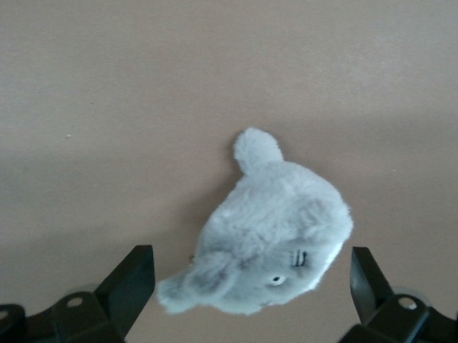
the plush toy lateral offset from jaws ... 10 mm right
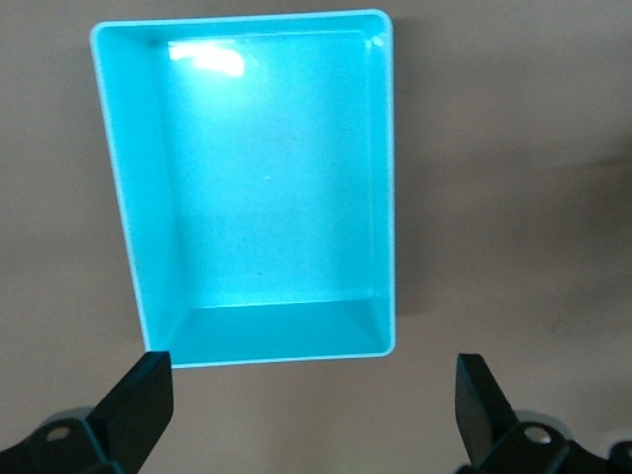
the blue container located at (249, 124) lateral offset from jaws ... 90 mm left
